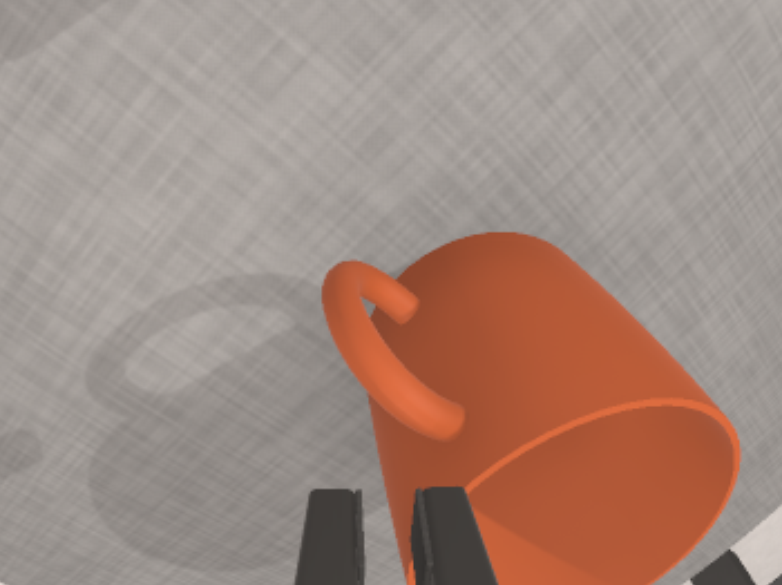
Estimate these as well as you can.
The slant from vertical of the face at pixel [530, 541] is 1°.
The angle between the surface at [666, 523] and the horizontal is 89°.
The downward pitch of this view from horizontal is 58°.
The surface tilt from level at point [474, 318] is 88°.
